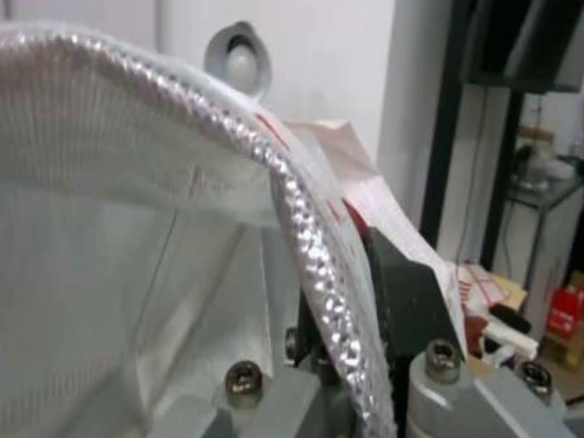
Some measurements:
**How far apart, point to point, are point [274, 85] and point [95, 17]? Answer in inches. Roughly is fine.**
22 in.

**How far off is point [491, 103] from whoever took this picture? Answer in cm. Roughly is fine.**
120 cm.

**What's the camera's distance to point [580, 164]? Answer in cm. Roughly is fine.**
211 cm.

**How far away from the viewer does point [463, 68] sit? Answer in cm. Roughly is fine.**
81 cm.

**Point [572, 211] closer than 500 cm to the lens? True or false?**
True.

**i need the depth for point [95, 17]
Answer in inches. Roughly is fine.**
49 in.

